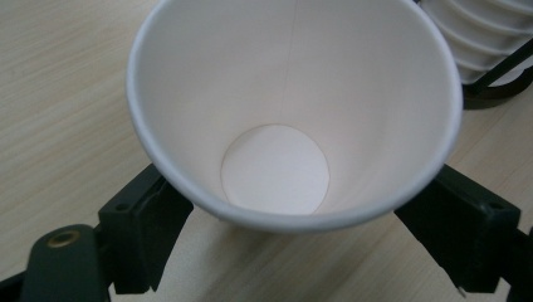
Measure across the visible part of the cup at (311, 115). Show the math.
True span ≈ 7.9 cm
Endpoints: (132, 115), (460, 115)
Apparent span = 460 − 132 = 328 px
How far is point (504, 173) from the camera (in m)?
0.16
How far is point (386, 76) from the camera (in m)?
0.09
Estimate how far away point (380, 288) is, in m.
0.13
